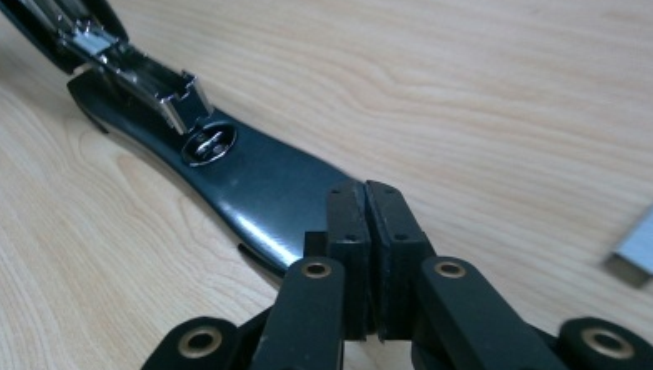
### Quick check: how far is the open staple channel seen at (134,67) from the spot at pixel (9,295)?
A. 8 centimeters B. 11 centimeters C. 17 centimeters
B. 11 centimeters

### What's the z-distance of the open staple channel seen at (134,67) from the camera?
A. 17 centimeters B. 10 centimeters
A. 17 centimeters

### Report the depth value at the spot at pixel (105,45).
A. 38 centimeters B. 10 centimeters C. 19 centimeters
C. 19 centimeters

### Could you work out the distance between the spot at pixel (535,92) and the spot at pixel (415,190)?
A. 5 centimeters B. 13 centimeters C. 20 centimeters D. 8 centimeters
D. 8 centimeters

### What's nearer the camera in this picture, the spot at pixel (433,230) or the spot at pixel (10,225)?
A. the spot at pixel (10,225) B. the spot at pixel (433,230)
B. the spot at pixel (433,230)

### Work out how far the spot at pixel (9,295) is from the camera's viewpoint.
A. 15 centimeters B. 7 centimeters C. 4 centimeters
A. 15 centimeters

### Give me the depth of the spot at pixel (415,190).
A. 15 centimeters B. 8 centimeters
A. 15 centimeters

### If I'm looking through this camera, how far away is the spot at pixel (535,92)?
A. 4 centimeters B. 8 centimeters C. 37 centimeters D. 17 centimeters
D. 17 centimeters

